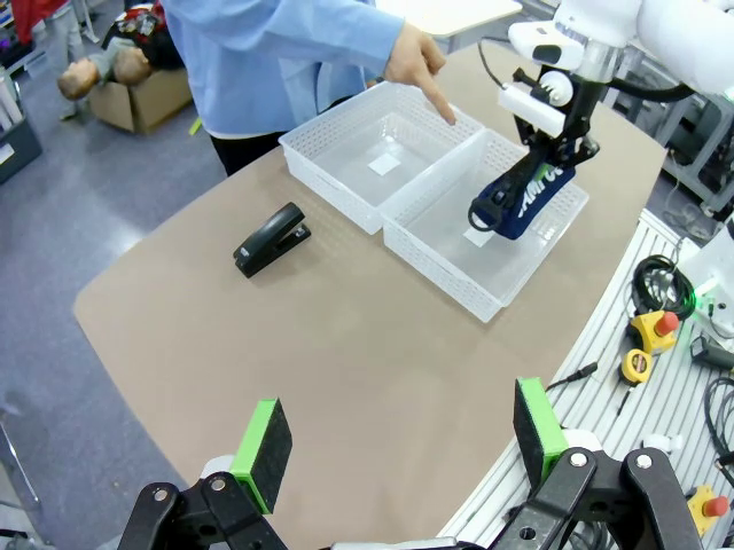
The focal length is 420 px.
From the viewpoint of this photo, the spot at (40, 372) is 133.5 centimeters away.
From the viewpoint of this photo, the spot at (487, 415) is 49.8 centimeters away.
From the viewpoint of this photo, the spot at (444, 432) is 48.5 centimeters away.
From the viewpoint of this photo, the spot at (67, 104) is 226.8 centimeters away.
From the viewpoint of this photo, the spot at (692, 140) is 208.4 centimeters away.
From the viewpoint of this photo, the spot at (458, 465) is 46.4 centimeters away.
